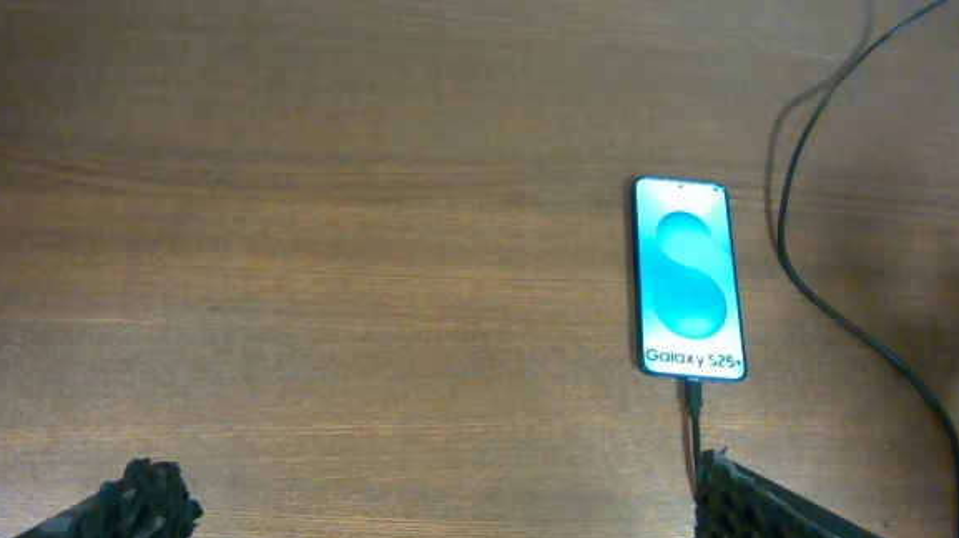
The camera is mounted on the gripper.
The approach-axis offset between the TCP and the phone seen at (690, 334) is 0.26 metres.
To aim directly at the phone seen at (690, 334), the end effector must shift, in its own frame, down.
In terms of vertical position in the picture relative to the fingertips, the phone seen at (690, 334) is further up.
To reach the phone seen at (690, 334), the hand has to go right.
